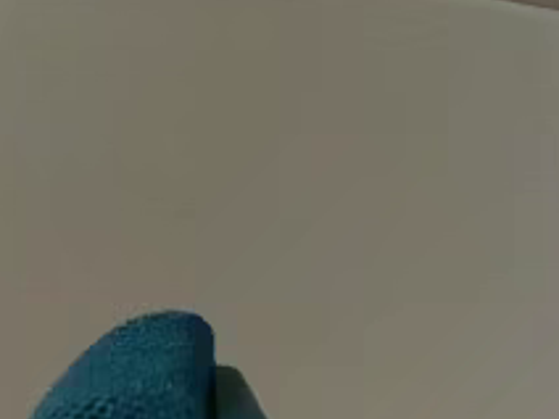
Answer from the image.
The spot at pixel (346, 330) or the spot at pixel (159, 399), which one's closer? Format: JSON

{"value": "spot at pixel (159, 399)"}

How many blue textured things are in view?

There is one blue textured thing in view.

what depth is the spot at pixel (291, 6) at
(in centimeters) Format: JSON

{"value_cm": 47.3}

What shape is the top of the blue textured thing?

Its top is rounded.

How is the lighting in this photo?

Rather dim

